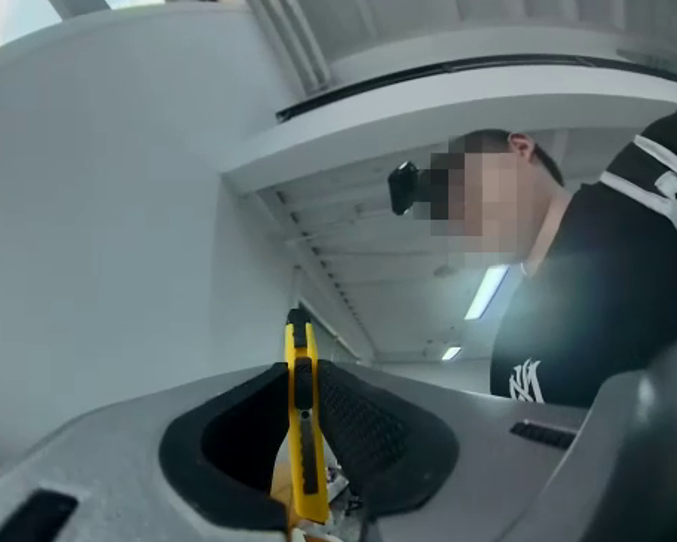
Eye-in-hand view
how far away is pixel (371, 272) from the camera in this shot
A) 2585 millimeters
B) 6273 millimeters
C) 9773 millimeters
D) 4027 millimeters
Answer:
A
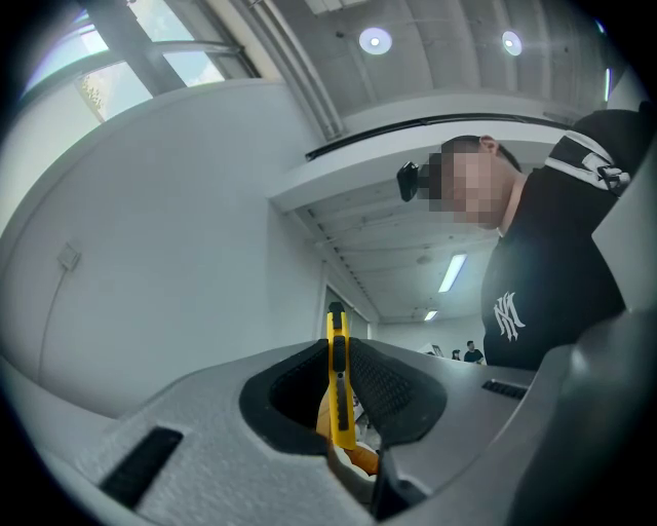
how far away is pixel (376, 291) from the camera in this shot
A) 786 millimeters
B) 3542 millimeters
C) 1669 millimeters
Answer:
B
